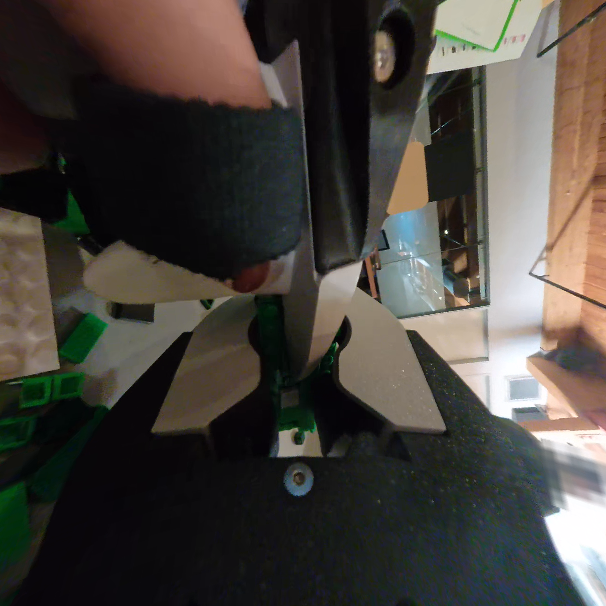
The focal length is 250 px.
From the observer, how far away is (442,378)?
0.246 ft

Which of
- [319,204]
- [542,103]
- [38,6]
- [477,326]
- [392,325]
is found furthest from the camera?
[477,326]

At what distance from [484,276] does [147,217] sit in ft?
14.749

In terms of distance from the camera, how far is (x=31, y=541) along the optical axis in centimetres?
6.9

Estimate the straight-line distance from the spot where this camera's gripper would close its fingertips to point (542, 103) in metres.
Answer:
4.332

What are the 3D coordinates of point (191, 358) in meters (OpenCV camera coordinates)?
(-0.036, 0.018, 0.082)

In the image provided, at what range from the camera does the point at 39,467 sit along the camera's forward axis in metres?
0.072

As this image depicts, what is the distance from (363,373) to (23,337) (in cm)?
9.8

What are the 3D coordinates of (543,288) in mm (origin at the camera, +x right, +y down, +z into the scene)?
(3293, -192, 3479)

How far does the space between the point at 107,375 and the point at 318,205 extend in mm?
100

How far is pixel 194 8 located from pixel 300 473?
2.81 inches

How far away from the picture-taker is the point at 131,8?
2.5 centimetres

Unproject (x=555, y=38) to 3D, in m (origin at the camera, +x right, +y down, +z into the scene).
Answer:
(2.579, -2.705, 2.602)

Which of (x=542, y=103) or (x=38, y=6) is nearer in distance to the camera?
(x=38, y=6)

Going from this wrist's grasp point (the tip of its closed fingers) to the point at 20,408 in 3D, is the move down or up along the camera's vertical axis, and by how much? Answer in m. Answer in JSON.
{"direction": "down", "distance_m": 0.038}

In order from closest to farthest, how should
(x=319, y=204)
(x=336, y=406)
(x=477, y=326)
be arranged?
(x=319, y=204) → (x=336, y=406) → (x=477, y=326)

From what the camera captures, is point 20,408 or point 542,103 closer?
point 20,408

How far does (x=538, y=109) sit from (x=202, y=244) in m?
4.385

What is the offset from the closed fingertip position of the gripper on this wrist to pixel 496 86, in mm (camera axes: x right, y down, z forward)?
(2149, -2395, 2685)

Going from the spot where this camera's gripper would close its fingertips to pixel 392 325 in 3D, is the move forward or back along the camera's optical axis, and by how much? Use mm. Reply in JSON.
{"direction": "back", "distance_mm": 48}

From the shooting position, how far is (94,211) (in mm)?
67

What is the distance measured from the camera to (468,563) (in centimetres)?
4.0

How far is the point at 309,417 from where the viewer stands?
10.7cm

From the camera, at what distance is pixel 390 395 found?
0.230 feet

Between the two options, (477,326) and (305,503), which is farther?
(477,326)

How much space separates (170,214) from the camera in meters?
0.035

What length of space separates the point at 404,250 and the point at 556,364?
8.756 ft
